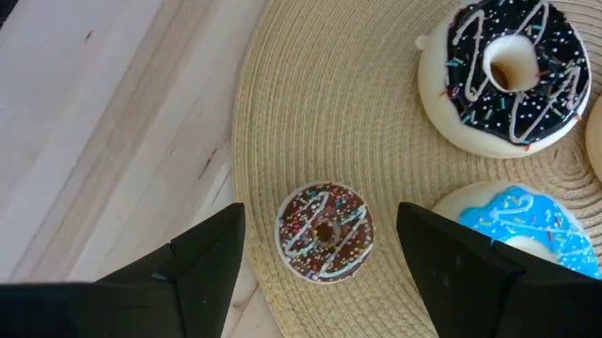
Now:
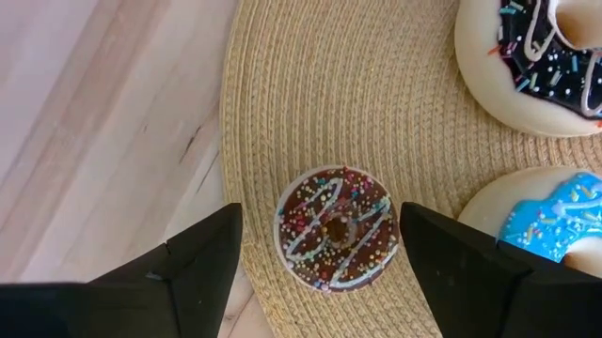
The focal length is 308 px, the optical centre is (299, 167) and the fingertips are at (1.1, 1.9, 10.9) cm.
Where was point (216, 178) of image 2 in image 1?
[228, 192]
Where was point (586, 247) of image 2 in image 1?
[516, 244]
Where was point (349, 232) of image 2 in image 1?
[334, 234]
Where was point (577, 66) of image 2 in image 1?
[504, 105]
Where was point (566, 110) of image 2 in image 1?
[499, 138]
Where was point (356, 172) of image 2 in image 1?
[339, 186]
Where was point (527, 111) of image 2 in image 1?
[471, 138]
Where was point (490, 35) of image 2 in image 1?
[440, 81]
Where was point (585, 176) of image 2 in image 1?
[515, 188]
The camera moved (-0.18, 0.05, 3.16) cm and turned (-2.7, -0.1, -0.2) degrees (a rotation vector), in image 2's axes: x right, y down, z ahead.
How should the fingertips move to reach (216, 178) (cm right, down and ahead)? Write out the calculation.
Match in image 1: (228, 192)
Lens distortion: small, but the shift is too small to rely on once the turn is undone
Depth by eye ≈ 12.7 cm
Right of the camera = (x - centre x) * depth / focal length = (216 - 299) * 12.7 / 308 = -3.4 cm
Down from the camera = (y - centre y) * depth / focal length = (178 - 167) * 12.7 / 308 = 0.5 cm
From the fingertips = (right, down, depth) - fingertips = (-3.4, 0.5, 12.7) - (1.1, 1.9, 10.9) = (-4.5, -1.4, 1.8) cm
Between the fingers? no
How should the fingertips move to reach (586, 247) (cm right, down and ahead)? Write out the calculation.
Match in image 1: (516, 244)
Lens distortion: small
Corrected for the turn = (516, 244) rotated by (2.7, 0.1, 0.2) degrees = (514, 230)
Parallax in x = 514 - 586 = -72 px
Pixels from centre = 514 - 299 = 215 px
Depth = (focal length * move right - pixels from centre * move ahead) / parallax = (308 * (-0.18) - 215 * 3.16) / (-72) = (-55.44 - 679.4) / (-72) = -734.84 / (-72) = 10.2 cm
Right of the camera = (x - centre x) * depth / focal length = (586 - 299) * 10.2 / 308 = 9.5 cm
Down from the camera = (y - centre y) * depth / focal length = (247 - 167) * 10.2 / 308 = 2.6 cm
From the fingertips = (right, down, depth) - fingertips = (9.5, 2.6, 10.2) - (1.1, 1.9, 10.9) = (8.4, 0.7, -0.7) cm
Between the fingers? no
